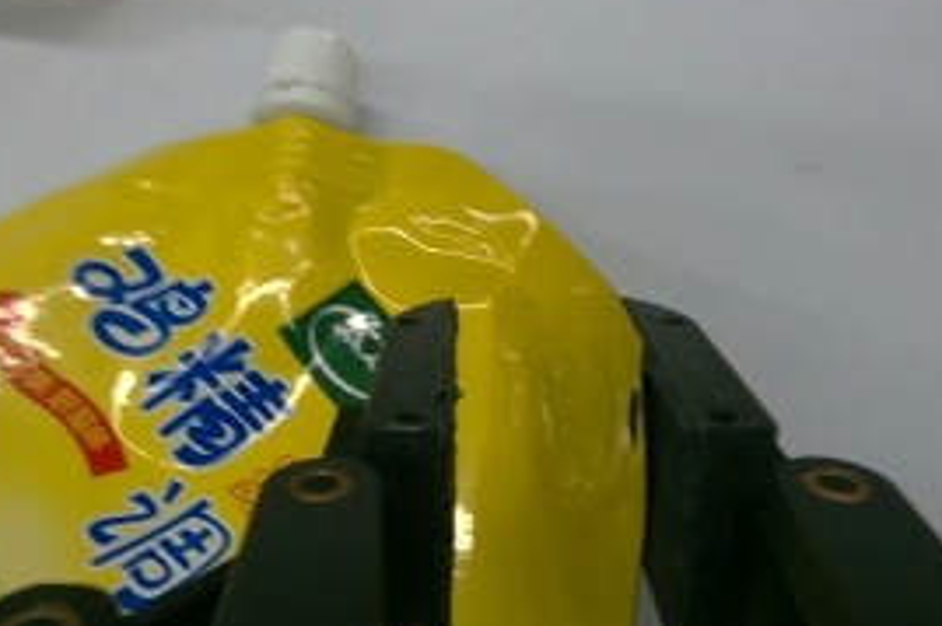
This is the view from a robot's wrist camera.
<question>Suppose a robot must pull the yellow pouch, not push it, so it lines up with the image centre. Which side of the yellow pouch should the gripper hold, right or left? Answer in JSON.</question>
<answer>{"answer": "right"}</answer>
<question>Picture this frame reflected across its horizontal center line. On which side of the yellow pouch, left or right, does the white cap at pixel column 316, row 64 land? Answer in JSON.</question>
<answer>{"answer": "right"}</answer>
<question>If rows were numbered upward starting from the bottom edge, which of the white cap at pixel column 316, row 64 or the yellow pouch would be in a higher-numbered row? Answer in JSON.</question>
<answer>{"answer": "the white cap"}</answer>
<question>Moving your eyes downward from the top of the picture, which do you hit first: the yellow pouch or the white cap at pixel column 316, row 64? Answer in JSON.</question>
<answer>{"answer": "the white cap"}</answer>
